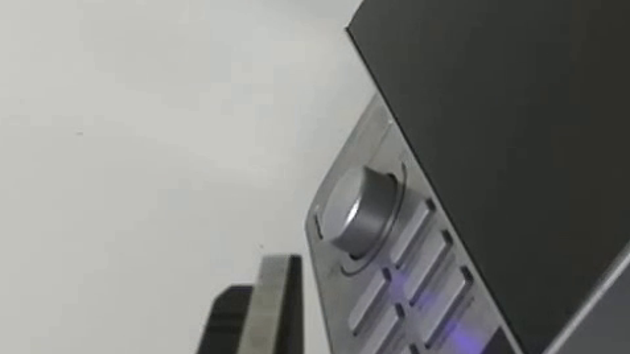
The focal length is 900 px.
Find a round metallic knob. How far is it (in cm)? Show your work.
Location: (358, 206)
Edge pixels: (340, 250), (373, 171)
Apparent size = sqrt((373 - 340)^2 + (250 - 171)^2) = 86 px
Actual size: about 3.0 cm
Distance from the camera = focal length * actual size / apparent size = 900 * 3.0 / 86 = 31.4 cm
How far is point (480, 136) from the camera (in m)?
0.22
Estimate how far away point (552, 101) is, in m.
0.20
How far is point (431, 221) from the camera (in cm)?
27.6
